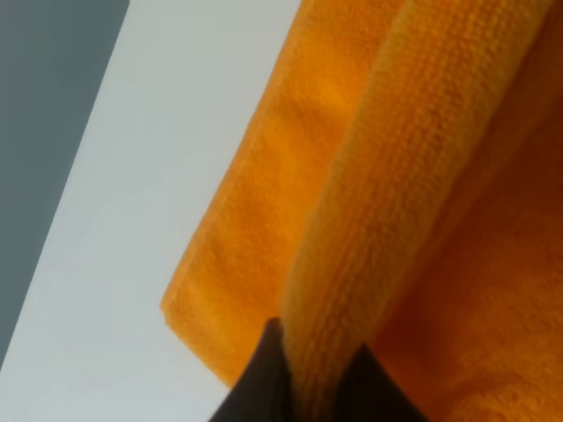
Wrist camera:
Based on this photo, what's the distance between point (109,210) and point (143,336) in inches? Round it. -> 3 inches
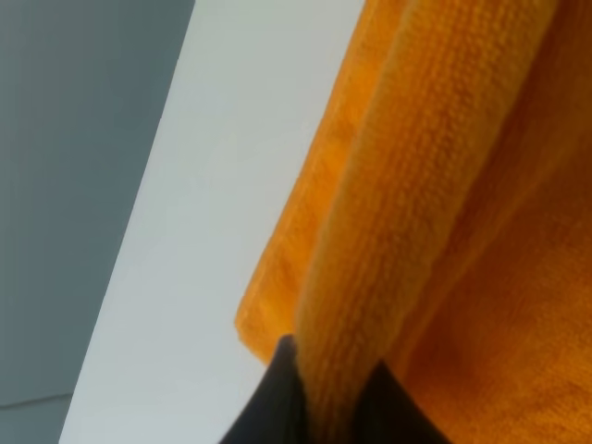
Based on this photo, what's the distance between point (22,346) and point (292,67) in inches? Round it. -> 14 inches
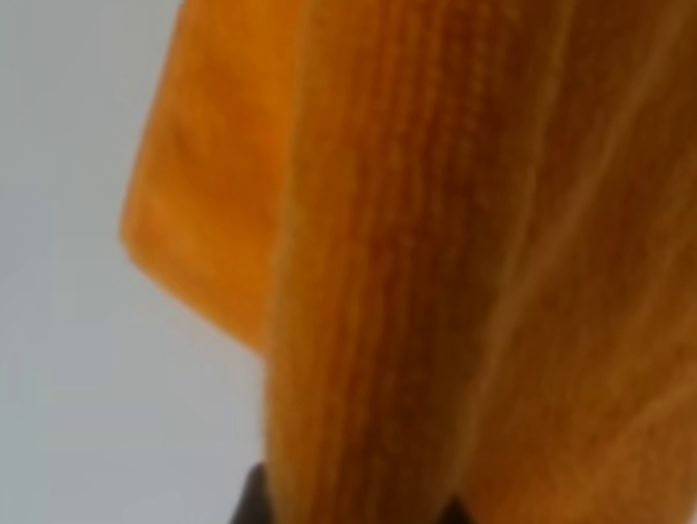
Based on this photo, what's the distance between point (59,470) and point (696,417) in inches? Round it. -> 9 inches
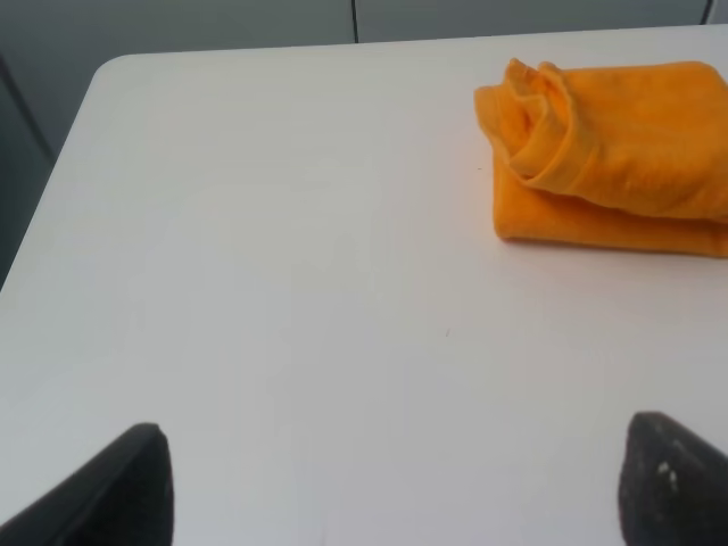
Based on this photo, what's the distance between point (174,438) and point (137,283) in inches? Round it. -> 5 inches
